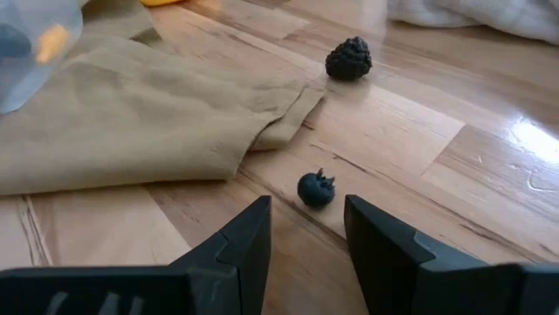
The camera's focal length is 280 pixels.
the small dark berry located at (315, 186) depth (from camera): 0.11 m
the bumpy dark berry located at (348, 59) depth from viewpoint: 0.16 m
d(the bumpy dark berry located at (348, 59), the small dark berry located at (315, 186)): 0.09 m
